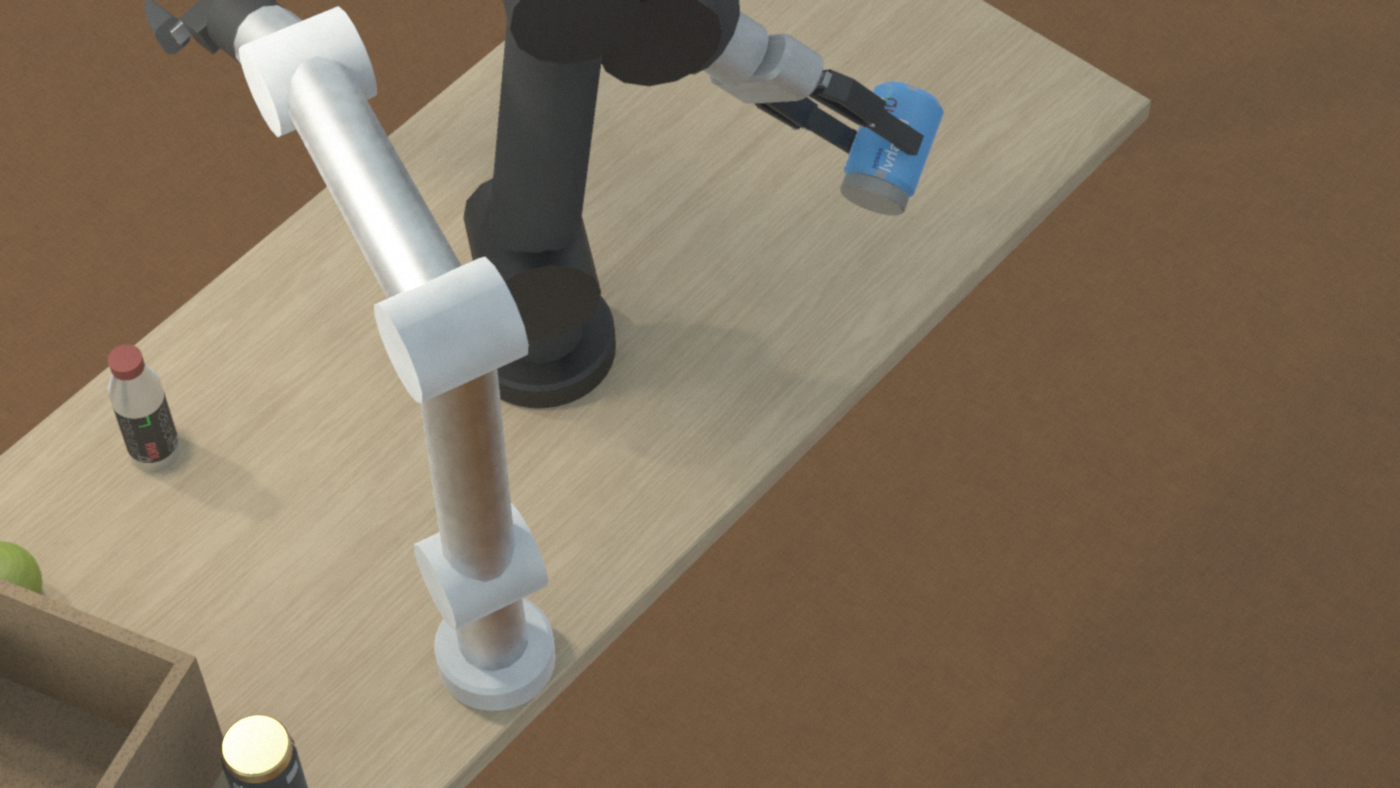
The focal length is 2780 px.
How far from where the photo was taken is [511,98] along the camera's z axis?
2.285m

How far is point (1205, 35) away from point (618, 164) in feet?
5.147

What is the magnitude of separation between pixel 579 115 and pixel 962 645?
53.21 inches

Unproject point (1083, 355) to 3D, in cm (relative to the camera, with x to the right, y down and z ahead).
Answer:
(51.2, -5.1, 371.1)

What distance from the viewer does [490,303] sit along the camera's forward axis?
1.957m

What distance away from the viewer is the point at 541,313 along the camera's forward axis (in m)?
2.461

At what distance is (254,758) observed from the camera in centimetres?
220.8

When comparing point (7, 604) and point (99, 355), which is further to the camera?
point (99, 355)

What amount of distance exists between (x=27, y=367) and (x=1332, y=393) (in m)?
1.740

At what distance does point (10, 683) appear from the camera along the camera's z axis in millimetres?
2403

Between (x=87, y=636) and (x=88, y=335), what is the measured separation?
1.579 metres

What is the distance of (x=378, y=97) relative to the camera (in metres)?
4.008

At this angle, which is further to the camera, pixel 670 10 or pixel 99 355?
pixel 99 355

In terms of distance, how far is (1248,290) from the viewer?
3767 millimetres

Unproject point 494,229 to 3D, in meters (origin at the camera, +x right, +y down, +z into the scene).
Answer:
(-0.179, -0.144, 2.427)

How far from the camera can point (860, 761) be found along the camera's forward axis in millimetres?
3367

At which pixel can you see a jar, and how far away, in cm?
(261, 755), 220.9 cm

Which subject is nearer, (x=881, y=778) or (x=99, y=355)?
(x=881, y=778)
